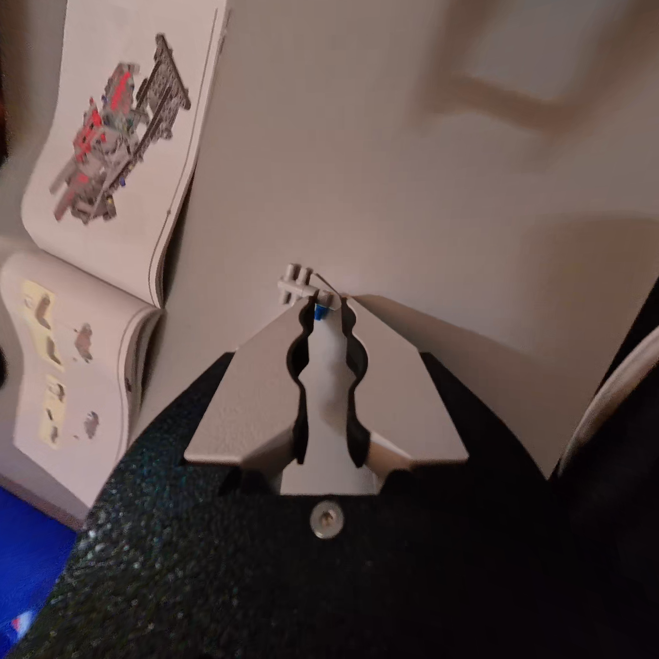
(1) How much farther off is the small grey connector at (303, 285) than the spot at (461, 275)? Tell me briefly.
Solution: The gap is 2.4cm.
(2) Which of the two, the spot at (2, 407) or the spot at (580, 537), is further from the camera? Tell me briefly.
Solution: The spot at (2, 407) is the farther one.
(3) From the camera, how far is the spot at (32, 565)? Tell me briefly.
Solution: The spot at (32, 565) sits about 21.6cm away.
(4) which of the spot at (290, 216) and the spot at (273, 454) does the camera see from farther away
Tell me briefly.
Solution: The spot at (290, 216), I'd say.
